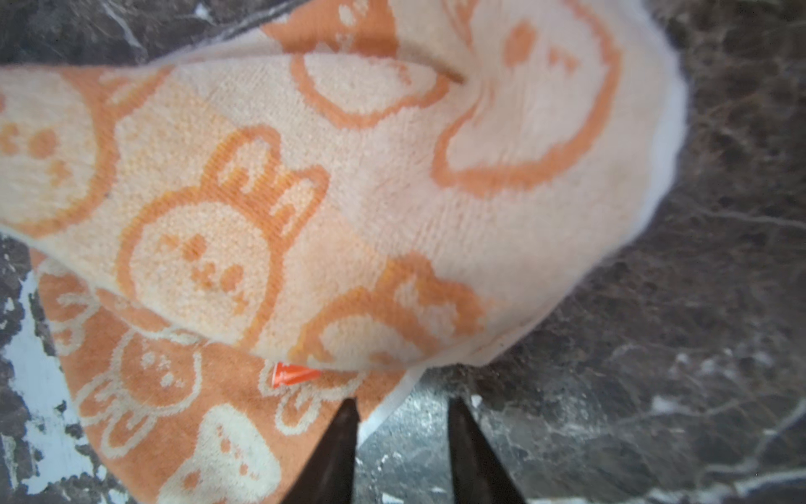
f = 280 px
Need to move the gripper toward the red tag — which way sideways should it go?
left
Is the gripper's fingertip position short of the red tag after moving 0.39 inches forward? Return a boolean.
true
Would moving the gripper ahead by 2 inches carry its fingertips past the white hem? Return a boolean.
true
